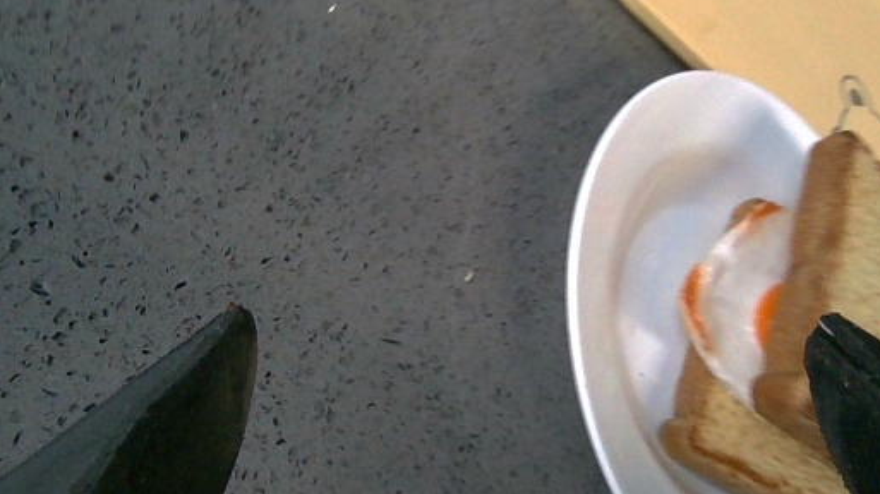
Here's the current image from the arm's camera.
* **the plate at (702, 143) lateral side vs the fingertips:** right
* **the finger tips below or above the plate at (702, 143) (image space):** below
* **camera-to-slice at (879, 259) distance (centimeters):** 23.6
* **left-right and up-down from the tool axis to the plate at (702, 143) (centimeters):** right: 8.5 and down: 5.0
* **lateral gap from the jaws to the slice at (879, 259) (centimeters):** right: 13.5
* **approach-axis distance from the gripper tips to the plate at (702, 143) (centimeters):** 16.5
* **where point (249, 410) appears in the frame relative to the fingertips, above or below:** below
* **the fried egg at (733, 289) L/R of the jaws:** right
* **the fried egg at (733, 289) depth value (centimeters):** 25.0
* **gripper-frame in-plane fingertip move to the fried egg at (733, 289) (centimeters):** right: 9.0 and down: 8.8
